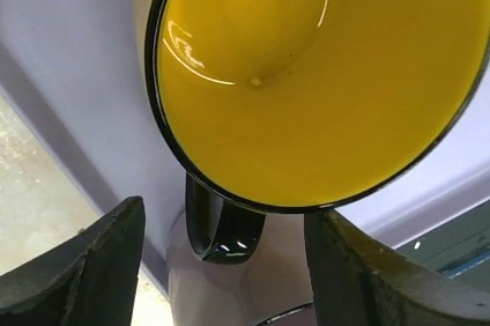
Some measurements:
1. The gripper tips — how far from the yellow mug at pixel 317,9? Tell me briefly.
It measures 88mm.
2. Does reaching the tray at pixel 47,6 mean moving the hand left or right? Tell me briefly.
Pretty sure it's left.
3. Report the distance the tray at pixel 47,6 lies ahead of the fingertips along the gripper's heading. Tell me briefly.
Roughly 62mm.
